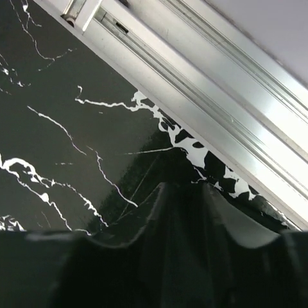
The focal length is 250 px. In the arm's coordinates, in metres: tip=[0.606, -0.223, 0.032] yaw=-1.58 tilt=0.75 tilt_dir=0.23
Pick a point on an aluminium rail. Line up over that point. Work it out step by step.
Aluminium rail: pixel (237, 135)
Spot straight below the gripper: (190, 183)
Error right in the picture ≈ 0.029 m
Error up in the picture ≈ 0.031 m
Picture right, in the arm's axes = (cos(yaw), sin(yaw)) = (cos(-1.58), sin(-1.58)) = (-0.009, -1.000)
Picture up, in the arm's axes = (-sin(yaw), cos(yaw)) = (1.000, -0.009)
Move = error right × picture right + error up × picture up = 0.029 × (-0.009, -1.000) + 0.031 × (1.000, -0.009) = (0.031, -0.029) m
Target = tip + move = (0.606, -0.223) + (0.031, -0.029) = (0.637, -0.252) m
Length of the move = √(0.031² + (-0.029)²) = 0.042 m
Lined up already (within 0.02 m)? 0.042 ≥ 0.02, so no
